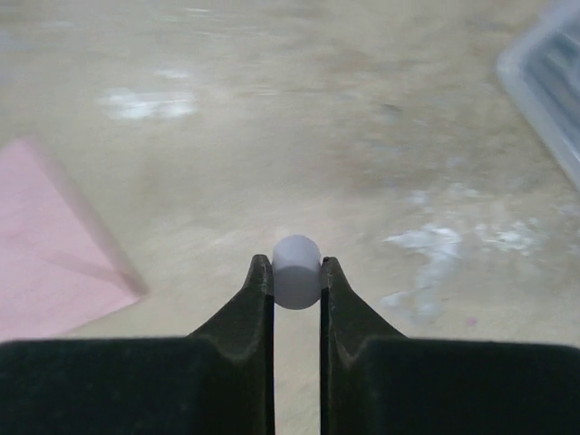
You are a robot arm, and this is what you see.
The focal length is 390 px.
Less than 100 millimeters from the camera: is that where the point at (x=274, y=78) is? No.
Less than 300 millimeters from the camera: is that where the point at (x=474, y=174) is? Yes.
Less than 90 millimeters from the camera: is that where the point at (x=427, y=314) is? No.
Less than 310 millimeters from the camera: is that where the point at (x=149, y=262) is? Yes.
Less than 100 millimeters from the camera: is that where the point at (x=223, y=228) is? No.
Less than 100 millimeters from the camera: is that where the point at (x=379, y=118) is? No.
